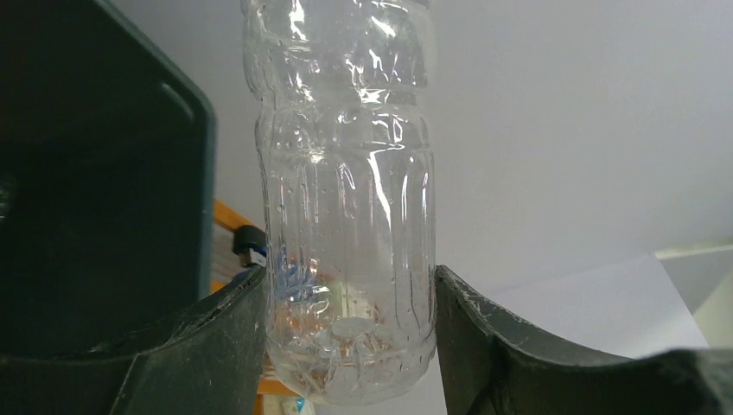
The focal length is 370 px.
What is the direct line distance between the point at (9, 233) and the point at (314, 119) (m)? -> They're about 0.368 meters apart.
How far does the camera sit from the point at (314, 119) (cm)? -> About 10.9 centimeters from the camera.
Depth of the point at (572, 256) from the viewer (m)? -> I'd say 0.815 meters.
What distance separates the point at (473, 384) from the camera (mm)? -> Roughly 89 millimeters.
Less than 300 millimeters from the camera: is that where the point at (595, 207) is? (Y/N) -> N
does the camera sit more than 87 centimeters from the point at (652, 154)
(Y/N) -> N
